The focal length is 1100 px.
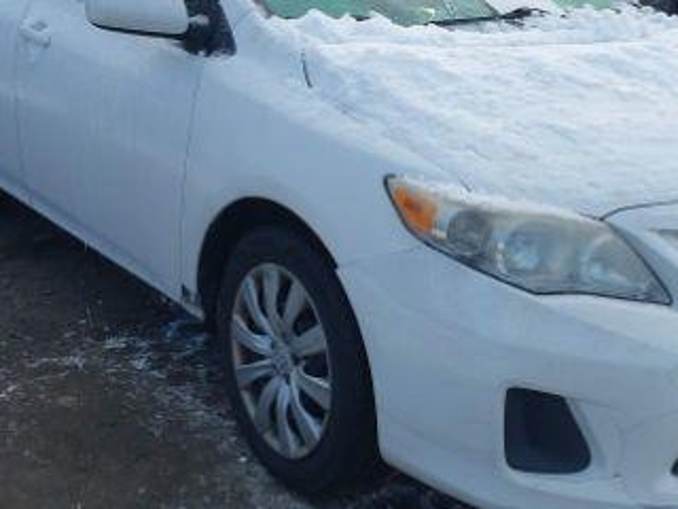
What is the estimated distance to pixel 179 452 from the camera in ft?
10.2

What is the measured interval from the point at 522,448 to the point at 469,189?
0.55m

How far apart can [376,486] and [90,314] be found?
161 cm

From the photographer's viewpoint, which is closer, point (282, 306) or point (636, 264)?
point (636, 264)

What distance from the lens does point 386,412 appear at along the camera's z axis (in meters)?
2.44

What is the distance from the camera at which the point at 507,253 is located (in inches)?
88.5

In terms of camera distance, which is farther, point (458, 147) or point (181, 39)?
point (181, 39)

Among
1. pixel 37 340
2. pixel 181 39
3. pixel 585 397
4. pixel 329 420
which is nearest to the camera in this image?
pixel 585 397

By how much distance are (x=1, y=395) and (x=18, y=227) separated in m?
1.64

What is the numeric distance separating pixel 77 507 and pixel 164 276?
72 centimetres

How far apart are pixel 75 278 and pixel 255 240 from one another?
178 cm

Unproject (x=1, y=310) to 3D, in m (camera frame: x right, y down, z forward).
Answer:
(-1.20, 0.20, 4.07)

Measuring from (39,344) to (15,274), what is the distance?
70 centimetres

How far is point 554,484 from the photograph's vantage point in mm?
2272

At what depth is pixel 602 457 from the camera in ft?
7.36

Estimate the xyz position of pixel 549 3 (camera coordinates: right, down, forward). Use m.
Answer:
(0.69, -0.83, 3.54)

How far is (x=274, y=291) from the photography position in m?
2.75

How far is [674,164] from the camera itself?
94.7 inches

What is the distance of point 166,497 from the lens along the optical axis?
2.89 metres

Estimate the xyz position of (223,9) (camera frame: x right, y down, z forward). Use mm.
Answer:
(-319, -677, 3043)

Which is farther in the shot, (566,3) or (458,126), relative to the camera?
(566,3)

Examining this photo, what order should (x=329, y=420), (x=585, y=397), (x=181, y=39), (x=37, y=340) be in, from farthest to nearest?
(x=37, y=340) > (x=181, y=39) > (x=329, y=420) > (x=585, y=397)

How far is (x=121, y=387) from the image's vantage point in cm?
349
